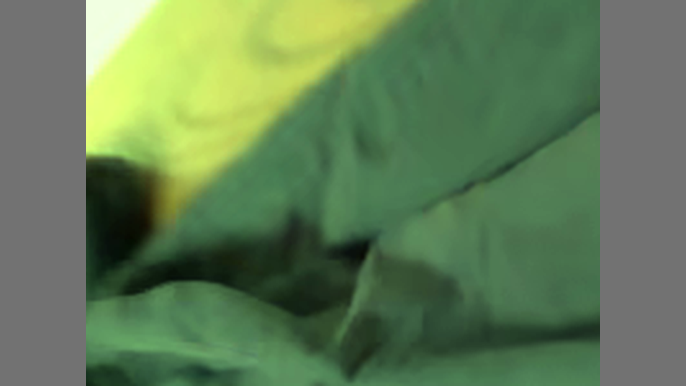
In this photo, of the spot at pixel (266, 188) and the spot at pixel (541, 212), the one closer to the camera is the spot at pixel (541, 212).
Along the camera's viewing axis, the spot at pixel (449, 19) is 26.1cm out.
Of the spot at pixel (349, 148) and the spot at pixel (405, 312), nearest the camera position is the spot at pixel (405, 312).
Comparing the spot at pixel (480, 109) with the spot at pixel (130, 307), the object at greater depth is the spot at pixel (130, 307).
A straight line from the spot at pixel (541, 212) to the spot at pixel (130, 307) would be 24.9cm long.
